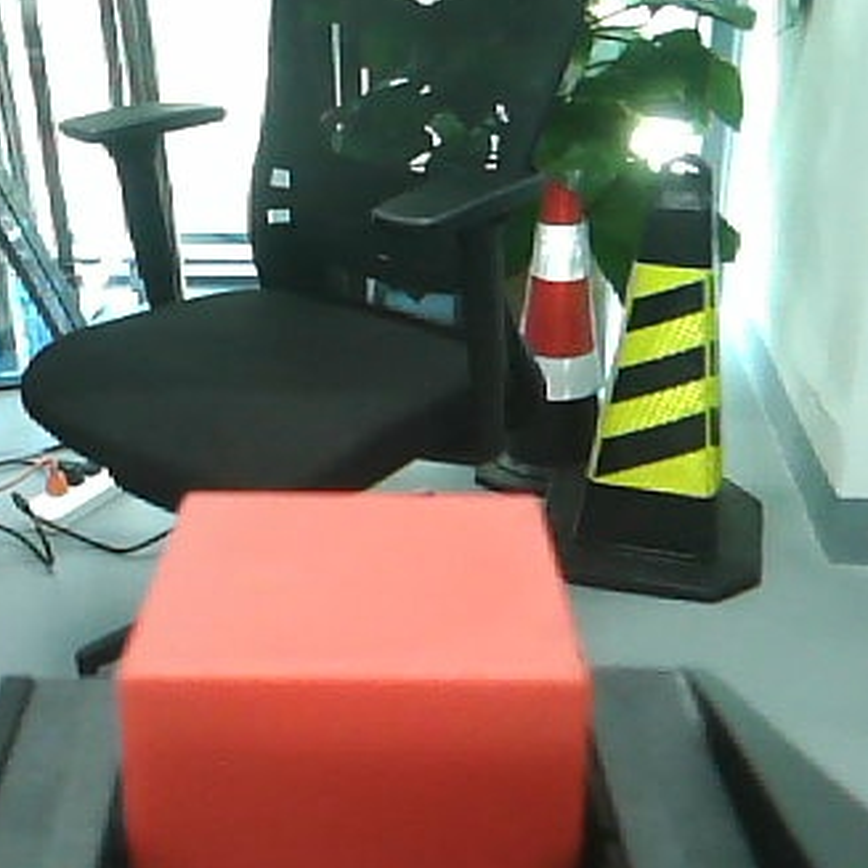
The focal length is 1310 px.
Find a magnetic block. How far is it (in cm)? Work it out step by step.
Location: (354, 672)
Opposite edges: (126, 771), (585, 771)
Apparent span = 585 - 126 = 459 px
Real span ≈ 3.0 cm
Distance from the camera = focal length · real span / apparent span = 1310 · 3.0 / 459 = 8.6 cm
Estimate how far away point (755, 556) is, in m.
1.92
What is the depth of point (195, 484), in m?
1.34
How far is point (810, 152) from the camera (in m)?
2.05
